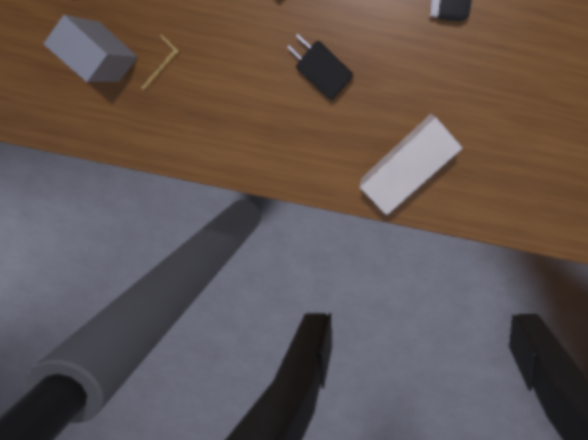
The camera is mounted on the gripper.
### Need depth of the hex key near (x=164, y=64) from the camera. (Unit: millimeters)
430

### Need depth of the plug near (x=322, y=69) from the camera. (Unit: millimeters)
388

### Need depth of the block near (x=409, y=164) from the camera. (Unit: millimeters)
370

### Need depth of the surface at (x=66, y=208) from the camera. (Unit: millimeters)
1289

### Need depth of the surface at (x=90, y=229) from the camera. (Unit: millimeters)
1295

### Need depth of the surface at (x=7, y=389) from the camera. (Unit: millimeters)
1535

